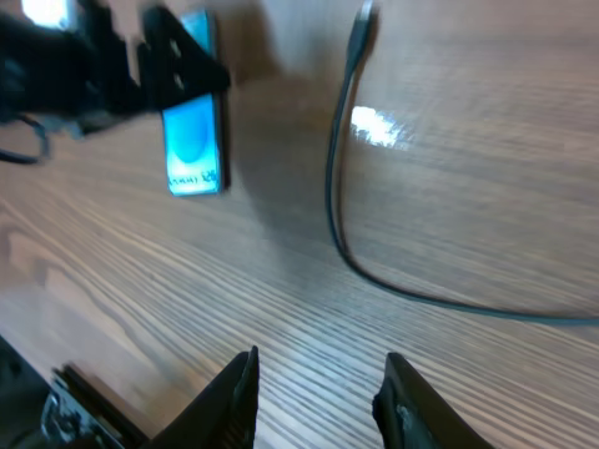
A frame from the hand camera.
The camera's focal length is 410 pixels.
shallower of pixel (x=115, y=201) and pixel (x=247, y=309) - Pixel (x=247, y=309)
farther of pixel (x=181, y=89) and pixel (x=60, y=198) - Pixel (x=60, y=198)
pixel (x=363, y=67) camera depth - 249 mm
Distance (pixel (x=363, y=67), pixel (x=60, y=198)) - 427 mm
